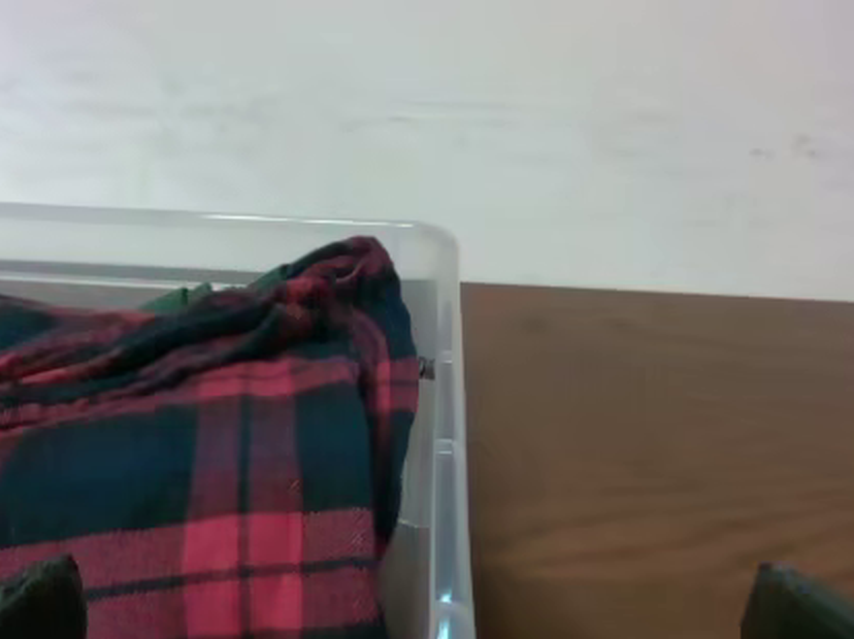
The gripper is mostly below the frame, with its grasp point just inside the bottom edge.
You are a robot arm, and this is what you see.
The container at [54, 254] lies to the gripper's left.
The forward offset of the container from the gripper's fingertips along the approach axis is 276 mm.
